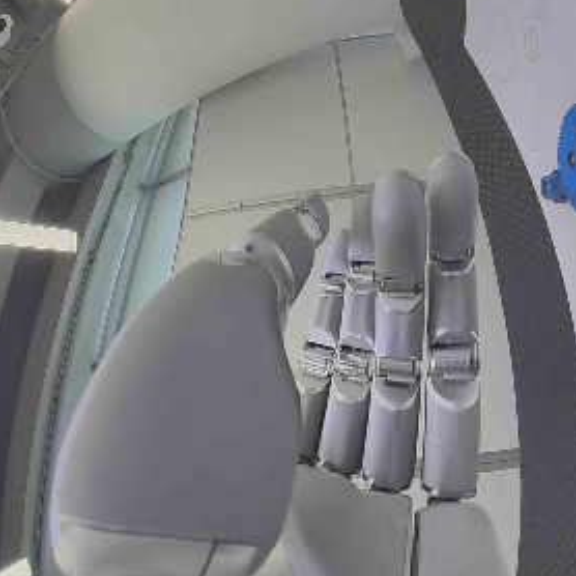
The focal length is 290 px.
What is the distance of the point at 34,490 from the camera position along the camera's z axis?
927 mm

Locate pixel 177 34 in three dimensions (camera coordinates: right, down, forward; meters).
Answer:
(-0.482, -0.930, 1.029)

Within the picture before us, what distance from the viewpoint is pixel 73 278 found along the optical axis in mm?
1332

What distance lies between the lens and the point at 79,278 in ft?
4.641

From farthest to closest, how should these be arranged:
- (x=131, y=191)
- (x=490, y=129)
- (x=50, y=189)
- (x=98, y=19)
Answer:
(x=131, y=191) → (x=50, y=189) → (x=98, y=19) → (x=490, y=129)

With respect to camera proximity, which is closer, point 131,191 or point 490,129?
point 490,129

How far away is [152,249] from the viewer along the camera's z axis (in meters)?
1.762

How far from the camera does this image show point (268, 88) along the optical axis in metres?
1.465

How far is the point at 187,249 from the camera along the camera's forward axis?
1.256 meters

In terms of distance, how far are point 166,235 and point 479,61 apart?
181.0cm

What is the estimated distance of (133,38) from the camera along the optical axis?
3.240ft

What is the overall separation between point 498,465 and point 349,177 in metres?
1.000

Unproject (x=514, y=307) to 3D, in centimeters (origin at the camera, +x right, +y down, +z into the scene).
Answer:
(25.8, 1.6, 26.4)

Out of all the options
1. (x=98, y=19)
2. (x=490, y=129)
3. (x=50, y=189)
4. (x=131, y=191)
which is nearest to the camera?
(x=490, y=129)

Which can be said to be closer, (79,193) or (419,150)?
(419,150)

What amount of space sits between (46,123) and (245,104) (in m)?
1.183

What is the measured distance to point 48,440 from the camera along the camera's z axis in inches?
42.51

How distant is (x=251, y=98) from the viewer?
4.848ft

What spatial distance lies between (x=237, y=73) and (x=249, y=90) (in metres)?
0.257

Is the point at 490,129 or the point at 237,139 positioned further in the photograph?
the point at 237,139

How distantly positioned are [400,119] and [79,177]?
2.078 m

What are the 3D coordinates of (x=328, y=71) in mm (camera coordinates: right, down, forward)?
(234, -948, 1383)

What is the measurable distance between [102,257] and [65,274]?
323 mm
